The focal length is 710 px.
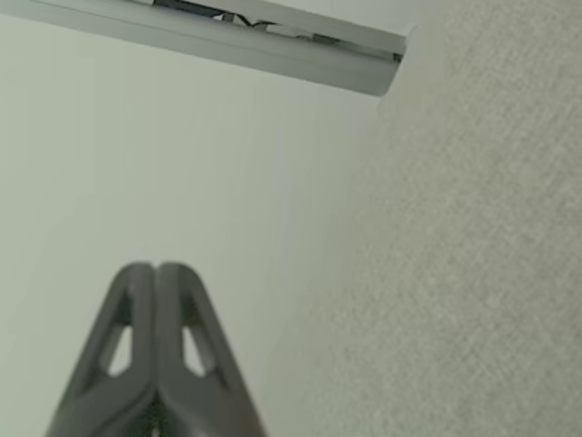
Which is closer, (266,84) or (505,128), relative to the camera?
(505,128)

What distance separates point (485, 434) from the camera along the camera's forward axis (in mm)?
253

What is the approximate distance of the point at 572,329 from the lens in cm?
22.7

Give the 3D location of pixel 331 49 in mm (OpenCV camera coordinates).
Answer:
(36, -167, 716)

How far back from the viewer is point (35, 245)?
2.553 feet

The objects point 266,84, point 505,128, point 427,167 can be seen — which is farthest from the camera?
point 266,84

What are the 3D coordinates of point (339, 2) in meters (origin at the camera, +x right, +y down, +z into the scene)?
(0.042, -0.204, 0.687)

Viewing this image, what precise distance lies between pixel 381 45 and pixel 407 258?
1.407ft

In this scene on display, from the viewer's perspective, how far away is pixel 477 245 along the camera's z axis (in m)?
0.282

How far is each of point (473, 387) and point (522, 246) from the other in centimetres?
5.3

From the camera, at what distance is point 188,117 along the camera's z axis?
2.365 feet

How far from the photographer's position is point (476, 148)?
30.2cm

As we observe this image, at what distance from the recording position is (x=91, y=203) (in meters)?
0.761

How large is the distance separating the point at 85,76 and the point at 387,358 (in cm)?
47.2

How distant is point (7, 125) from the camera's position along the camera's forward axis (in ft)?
2.278

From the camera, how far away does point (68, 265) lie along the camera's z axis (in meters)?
0.801

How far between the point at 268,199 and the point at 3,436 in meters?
0.534

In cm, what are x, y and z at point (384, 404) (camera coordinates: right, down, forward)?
(4.0, 8.2, 32.3)

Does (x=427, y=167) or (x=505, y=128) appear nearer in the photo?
(x=505, y=128)

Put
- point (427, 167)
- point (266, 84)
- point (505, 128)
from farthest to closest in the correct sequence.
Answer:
1. point (266, 84)
2. point (427, 167)
3. point (505, 128)

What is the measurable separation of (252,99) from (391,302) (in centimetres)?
42.3

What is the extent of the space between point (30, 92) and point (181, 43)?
0.159m
